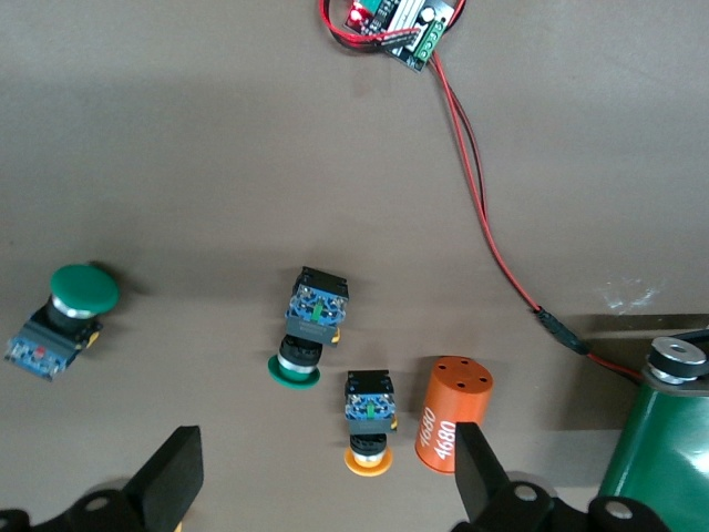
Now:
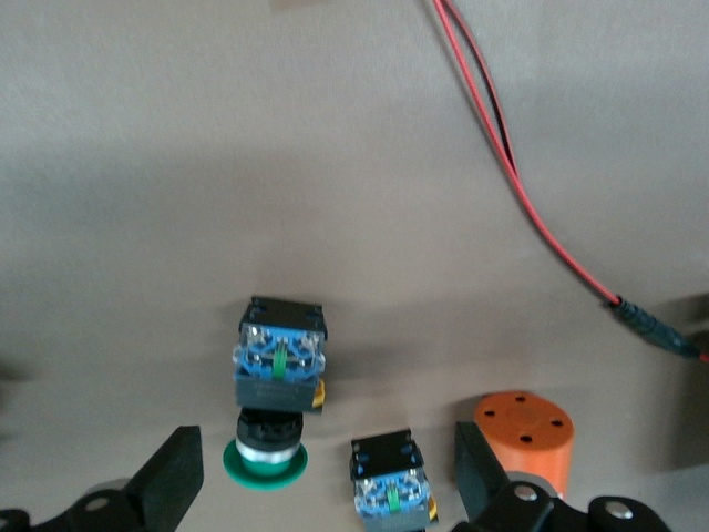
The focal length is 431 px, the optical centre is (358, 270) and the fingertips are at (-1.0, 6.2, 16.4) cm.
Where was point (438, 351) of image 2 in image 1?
[415, 322]
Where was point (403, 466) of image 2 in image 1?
[380, 390]
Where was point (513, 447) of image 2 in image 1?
[452, 388]
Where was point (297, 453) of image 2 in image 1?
[314, 371]
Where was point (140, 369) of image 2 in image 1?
[222, 300]
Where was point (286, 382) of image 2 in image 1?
[319, 324]
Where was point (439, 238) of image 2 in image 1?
[429, 250]
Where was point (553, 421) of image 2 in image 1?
[481, 378]
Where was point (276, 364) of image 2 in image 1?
[315, 312]
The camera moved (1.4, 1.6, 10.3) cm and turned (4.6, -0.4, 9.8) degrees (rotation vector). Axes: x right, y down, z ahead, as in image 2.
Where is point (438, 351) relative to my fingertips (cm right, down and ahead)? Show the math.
In image 1: (415, 322)
Lens distortion: small
Without the rotation = (415, 322) rotated by (-4.6, 0.4, -9.8) degrees = (430, 346)
Disparity in x = 430 - 438 = -8 px, too small to triangulate
Depth by eye: about 21.2 cm
Right of the camera = (x - centre x) * depth / focal length = (438 - 358) * 21.2 / 431 = 3.9 cm
Down from the camera = (y - centre y) * depth / focal length = (351 - 270) * 21.2 / 431 = 4.0 cm
Offset = (right, down, depth) - fingertips = (3.9, 4.0, 21.2) - (-1.0, 6.2, 16.4) = (4.9, -2.2, 4.8) cm
Would the fingertips close on that exact spot? no
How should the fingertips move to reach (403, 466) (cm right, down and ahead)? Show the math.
In image 1: (380, 390)
Lens distortion: small
Without the rotation = (380, 390) rotated by (-4.6, 0.4, -9.8) degrees = (407, 422)
Disparity in y = 422 - 466 = -44 px
Pixels from centre = 422 - 270 = 152 px
Depth = (focal length * move down - pixels from centre * move ahead) / disparity = (431 * 1.6 - 152 * 10.3) / (-44) = (689.6 - 1565.6) / (-44) = -876 / (-44) = 19.9 cm
Right of the camera = (x - centre x) * depth / focal length = (403 - 358) * 19.9 / 431 = 2.1 cm
Down from the camera = (y - centre y) * depth / focal length = (466 - 270) * 19.9 / 431 = 9.0 cm
Offset = (right, down, depth) - fingertips = (2.1, 9.0, 19.9) - (-1.0, 6.2, 16.4) = (3.1, 2.8, 3.5) cm
Would the fingertips close on that exact spot? no
